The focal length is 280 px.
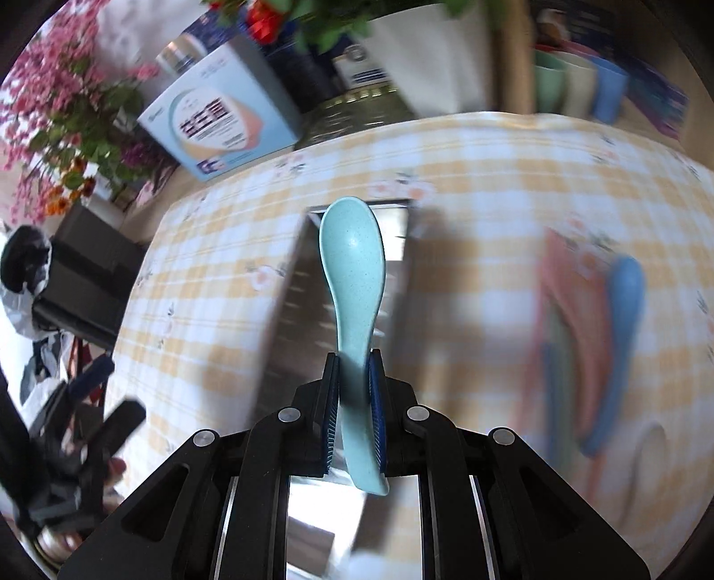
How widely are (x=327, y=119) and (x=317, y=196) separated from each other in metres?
0.253

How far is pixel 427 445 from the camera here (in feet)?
0.210

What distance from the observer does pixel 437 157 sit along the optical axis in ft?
0.856

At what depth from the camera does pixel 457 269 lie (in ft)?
0.673

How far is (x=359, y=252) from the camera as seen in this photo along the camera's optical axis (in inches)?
5.04

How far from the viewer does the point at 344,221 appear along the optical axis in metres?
0.131

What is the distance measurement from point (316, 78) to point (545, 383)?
59.2 centimetres

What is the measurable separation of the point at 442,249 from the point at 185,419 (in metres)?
0.312

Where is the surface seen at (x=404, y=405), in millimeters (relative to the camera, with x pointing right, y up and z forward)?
(17, -36, 84)

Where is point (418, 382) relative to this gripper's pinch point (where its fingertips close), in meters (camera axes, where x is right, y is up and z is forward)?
(0.045, -0.023, 0.052)

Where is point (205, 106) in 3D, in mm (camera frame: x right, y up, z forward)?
(-256, 330, 345)

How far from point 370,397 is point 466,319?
0.110 meters

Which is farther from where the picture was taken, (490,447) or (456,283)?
(456,283)

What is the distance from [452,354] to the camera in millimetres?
181

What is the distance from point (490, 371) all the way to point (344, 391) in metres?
0.110

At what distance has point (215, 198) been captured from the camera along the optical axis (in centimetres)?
40.4

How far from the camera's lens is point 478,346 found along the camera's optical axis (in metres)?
0.176

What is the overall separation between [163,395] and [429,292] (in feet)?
1.074

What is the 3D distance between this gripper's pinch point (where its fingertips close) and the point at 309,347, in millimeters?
100

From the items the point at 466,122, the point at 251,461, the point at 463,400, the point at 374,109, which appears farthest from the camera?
the point at 374,109

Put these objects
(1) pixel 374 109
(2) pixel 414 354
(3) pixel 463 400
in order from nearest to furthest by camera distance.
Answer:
(3) pixel 463 400 < (2) pixel 414 354 < (1) pixel 374 109

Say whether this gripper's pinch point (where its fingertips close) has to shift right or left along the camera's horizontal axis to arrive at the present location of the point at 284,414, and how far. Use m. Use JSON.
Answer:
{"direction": "left", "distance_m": 0.022}

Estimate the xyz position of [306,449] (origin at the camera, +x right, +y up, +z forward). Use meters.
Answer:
(-0.013, -0.042, 0.067)

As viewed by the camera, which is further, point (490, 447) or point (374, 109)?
point (374, 109)

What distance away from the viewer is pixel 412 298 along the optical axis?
209 mm

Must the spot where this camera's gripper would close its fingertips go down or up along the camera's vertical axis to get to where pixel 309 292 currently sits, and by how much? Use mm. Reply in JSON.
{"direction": "up", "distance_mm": 40}

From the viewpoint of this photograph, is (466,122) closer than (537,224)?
No
